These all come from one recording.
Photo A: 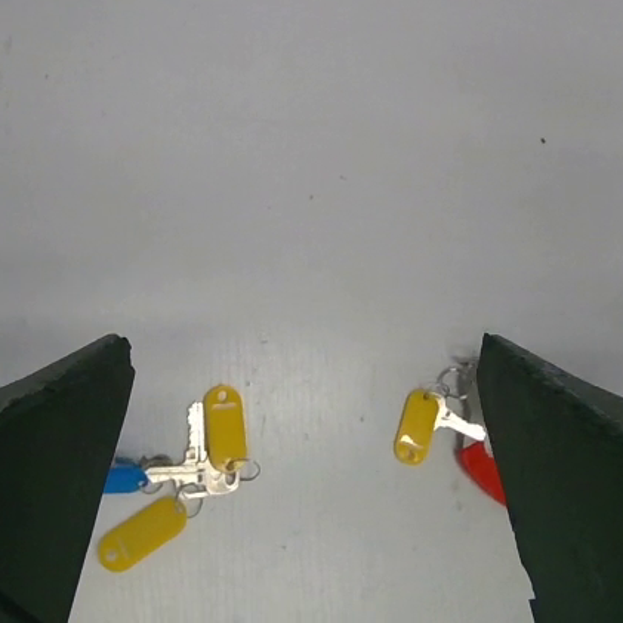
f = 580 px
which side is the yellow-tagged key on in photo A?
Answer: left
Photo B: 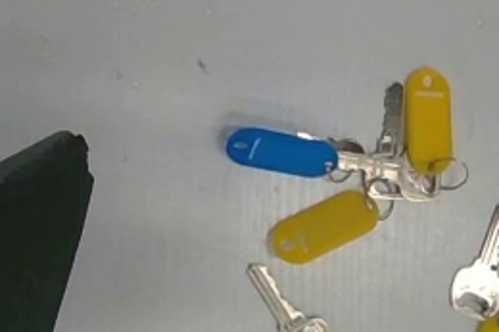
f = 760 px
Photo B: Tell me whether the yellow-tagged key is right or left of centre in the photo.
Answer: right
